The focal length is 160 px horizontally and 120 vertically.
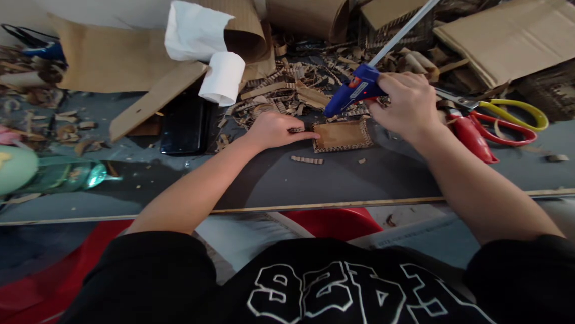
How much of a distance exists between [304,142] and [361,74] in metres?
0.165

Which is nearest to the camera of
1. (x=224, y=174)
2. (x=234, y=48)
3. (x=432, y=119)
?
(x=432, y=119)

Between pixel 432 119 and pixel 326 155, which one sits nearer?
pixel 432 119

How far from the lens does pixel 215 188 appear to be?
271 mm

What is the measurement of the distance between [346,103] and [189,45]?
1.096 ft

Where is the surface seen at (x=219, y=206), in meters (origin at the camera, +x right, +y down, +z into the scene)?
(-0.122, 0.105, 0.302)

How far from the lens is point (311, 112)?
311 mm

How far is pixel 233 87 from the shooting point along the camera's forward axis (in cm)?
30.8

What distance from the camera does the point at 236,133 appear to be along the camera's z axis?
1.071 ft

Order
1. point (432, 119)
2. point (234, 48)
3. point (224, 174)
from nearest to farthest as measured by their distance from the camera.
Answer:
1. point (432, 119)
2. point (224, 174)
3. point (234, 48)

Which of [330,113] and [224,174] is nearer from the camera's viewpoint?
[330,113]

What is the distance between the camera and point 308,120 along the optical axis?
30.9cm

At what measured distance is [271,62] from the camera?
0.313 meters

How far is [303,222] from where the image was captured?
0.520 metres

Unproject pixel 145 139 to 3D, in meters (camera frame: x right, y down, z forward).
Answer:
(-0.309, -0.066, 0.364)

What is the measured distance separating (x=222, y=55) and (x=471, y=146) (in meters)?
0.502

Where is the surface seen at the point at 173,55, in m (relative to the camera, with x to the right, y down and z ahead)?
(-0.226, -0.282, 0.313)

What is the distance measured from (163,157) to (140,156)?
0.183ft

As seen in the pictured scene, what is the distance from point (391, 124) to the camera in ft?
0.711

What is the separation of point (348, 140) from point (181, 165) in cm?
33.4

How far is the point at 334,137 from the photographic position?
28.5cm

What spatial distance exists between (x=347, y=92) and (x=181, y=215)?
0.331 meters
